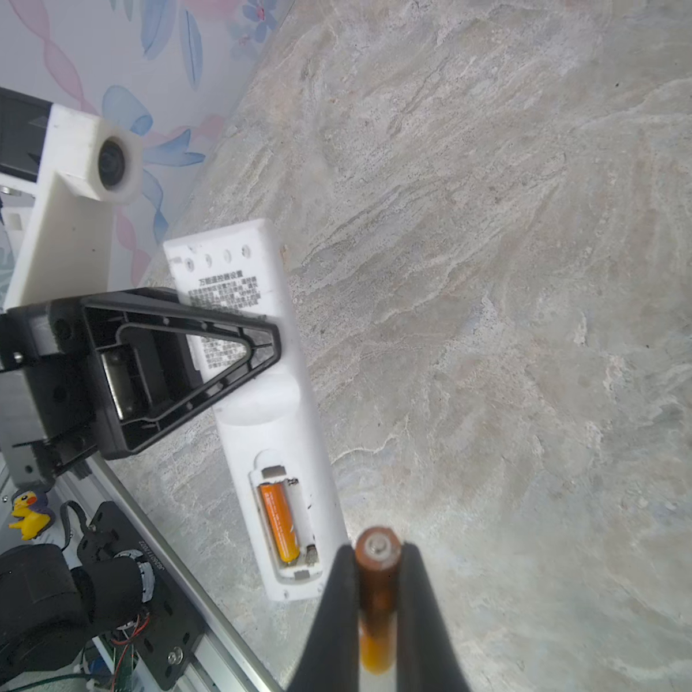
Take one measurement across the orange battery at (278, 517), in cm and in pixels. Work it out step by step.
Real size ≈ 4.1 cm
Opposite edges: (271, 483), (289, 562)
Size in pixels = √((289 - 271)² + (562 - 483)²) = 81 px
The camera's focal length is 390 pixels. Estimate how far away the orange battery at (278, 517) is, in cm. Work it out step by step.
Distance = focal length × real size / size in pixels = 390 × 4.1 / 81 = 19.7 cm
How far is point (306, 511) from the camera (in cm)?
19.9
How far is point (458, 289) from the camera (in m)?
0.359
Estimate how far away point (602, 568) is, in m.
0.274
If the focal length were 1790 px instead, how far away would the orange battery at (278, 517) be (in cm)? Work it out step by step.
Distance = focal length × real size / size in pixels = 1790 × 4.1 / 81 = 90.6 cm
